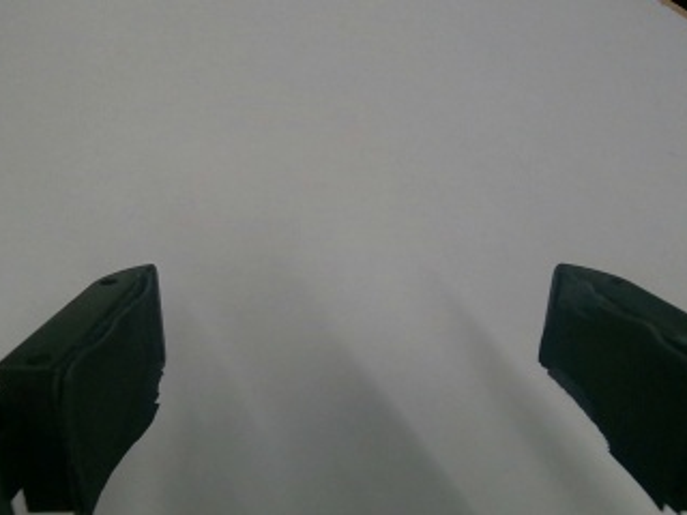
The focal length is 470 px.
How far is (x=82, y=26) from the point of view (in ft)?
0.605

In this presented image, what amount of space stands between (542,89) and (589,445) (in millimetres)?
184

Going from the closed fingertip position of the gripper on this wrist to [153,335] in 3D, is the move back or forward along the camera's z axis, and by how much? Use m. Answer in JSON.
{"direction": "back", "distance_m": 0.029}

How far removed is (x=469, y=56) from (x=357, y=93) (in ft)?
0.269

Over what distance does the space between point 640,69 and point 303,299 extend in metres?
0.276

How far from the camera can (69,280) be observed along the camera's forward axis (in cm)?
12.2

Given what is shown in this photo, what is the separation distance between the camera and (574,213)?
196 mm

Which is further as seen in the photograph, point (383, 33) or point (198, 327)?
point (383, 33)

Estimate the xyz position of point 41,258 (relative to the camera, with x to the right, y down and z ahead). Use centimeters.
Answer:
(-8.4, 0.0, 12.4)

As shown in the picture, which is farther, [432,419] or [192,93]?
[192,93]

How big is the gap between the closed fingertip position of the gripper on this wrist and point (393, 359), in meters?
0.035

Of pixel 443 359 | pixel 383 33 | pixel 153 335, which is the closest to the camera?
pixel 153 335

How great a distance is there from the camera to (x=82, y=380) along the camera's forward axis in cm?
6.0

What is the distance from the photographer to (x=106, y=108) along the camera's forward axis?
16.2 cm

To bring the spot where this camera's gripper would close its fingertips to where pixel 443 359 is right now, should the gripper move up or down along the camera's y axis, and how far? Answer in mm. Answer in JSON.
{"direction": "down", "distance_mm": 24}

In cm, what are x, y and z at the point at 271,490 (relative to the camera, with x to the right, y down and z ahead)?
(-1.7, 5.4, 10.7)

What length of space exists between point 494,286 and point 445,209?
3.5 cm

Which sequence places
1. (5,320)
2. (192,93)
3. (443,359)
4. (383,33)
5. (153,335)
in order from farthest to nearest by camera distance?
(383,33) → (192,93) → (443,359) → (5,320) → (153,335)

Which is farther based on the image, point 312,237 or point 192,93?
point 192,93

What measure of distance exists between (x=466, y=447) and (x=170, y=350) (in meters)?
0.082

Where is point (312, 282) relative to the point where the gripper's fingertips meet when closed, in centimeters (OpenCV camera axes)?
(-1.0, 0.1, 3.1)

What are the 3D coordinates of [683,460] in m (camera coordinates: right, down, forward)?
(0.046, 0.028, 0.066)

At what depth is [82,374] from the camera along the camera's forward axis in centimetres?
6.0

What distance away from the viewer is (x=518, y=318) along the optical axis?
0.157 metres

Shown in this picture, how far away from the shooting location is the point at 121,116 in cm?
16.2

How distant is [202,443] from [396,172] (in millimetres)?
119

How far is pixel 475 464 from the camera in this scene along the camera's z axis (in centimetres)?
12.4
